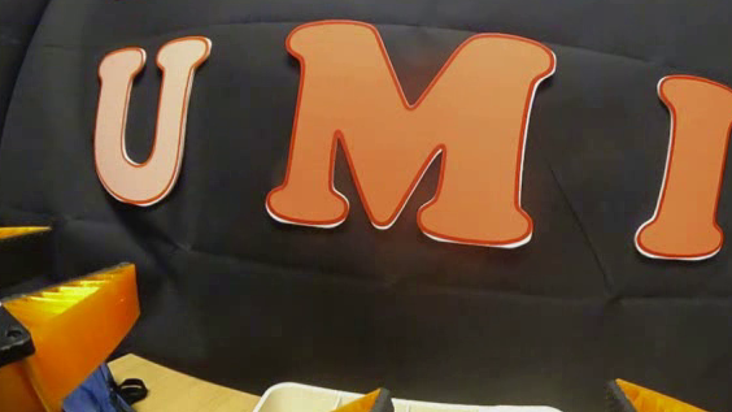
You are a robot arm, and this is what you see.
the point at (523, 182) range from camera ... 49.7 centimetres
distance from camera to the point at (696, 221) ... 44.6 centimetres
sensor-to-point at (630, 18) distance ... 43.7 centimetres
